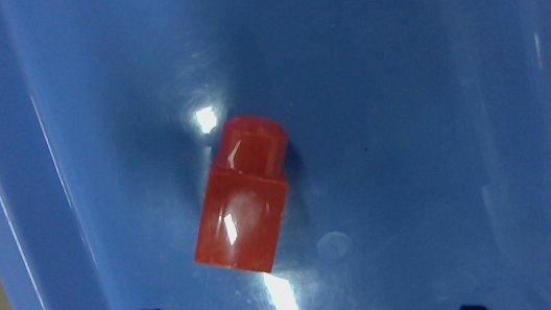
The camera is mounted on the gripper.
Q: What width must the gripper clear to close on the red block?
A: 30 millimetres
Q: What's the physical length of the red block?
A: 62 millimetres
